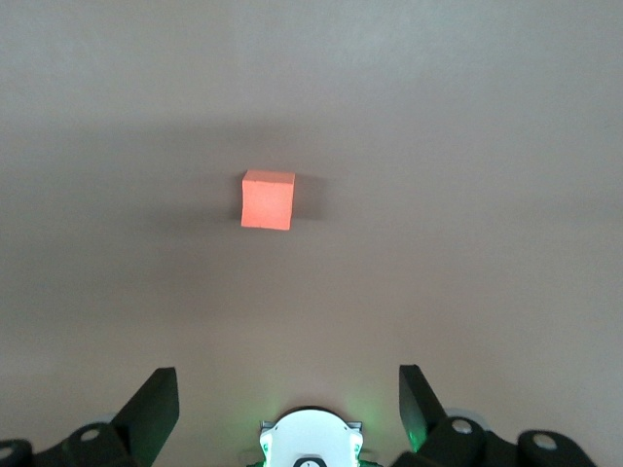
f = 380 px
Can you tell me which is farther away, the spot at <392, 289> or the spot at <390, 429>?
The spot at <390, 429> is further away.

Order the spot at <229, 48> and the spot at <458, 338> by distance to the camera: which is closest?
That would be the spot at <229, 48>.

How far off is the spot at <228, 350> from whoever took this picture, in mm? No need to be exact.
Looks like 624 mm.

